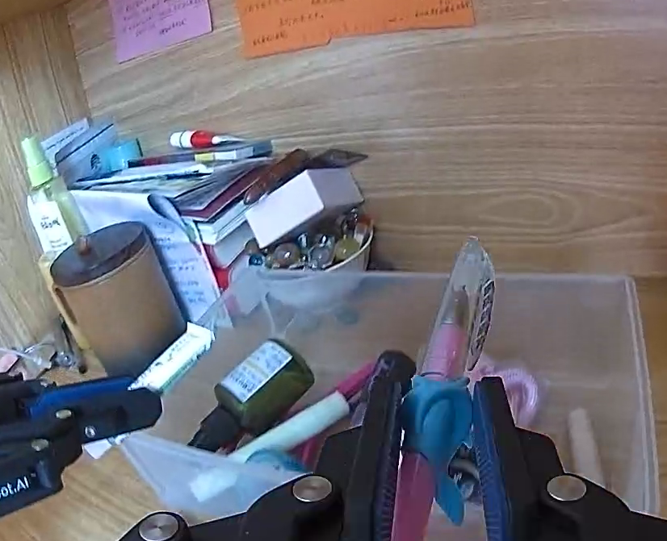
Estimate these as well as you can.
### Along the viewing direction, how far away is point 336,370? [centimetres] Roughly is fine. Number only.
36

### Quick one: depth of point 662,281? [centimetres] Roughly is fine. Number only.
34

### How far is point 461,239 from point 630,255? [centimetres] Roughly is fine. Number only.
14

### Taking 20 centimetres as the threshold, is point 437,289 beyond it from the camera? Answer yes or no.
Yes

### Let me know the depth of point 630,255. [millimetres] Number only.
352

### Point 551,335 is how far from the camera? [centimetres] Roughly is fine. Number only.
28

